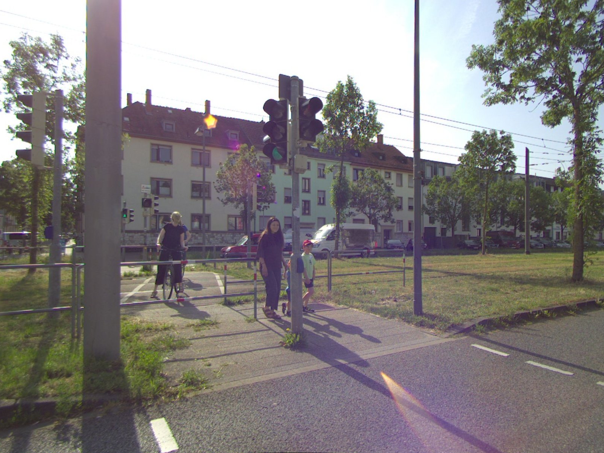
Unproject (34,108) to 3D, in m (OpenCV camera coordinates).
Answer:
(-4.05, -1.72, 5.55)

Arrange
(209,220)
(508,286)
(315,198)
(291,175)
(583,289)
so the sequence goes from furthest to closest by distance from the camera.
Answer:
(315,198) > (209,220) > (508,286) > (583,289) > (291,175)

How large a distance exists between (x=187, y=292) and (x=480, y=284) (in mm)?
7416

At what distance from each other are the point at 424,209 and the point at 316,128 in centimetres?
4459

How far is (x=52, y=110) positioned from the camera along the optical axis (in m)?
5.71

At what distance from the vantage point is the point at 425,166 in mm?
55715

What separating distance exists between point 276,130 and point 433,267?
11879mm

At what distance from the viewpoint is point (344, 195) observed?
19951 mm

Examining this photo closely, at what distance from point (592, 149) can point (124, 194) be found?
33.2 metres

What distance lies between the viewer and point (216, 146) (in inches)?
1492

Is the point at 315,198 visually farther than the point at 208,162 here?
Yes

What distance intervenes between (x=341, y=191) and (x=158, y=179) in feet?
84.9

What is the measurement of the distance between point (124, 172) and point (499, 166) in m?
30.6

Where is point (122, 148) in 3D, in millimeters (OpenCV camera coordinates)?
(-16173, -6707, 33235)

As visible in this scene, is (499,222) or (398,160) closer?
(398,160)

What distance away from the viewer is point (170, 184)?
35.4 m

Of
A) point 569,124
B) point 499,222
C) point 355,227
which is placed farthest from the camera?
point 499,222

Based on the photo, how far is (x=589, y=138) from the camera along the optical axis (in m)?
10.4

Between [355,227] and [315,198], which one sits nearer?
[355,227]

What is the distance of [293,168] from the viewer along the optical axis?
16.3 feet

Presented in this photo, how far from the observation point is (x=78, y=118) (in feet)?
12.5

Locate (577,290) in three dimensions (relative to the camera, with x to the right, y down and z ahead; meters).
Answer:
(6.41, 1.43, 8.81)

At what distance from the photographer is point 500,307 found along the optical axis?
6.63 metres
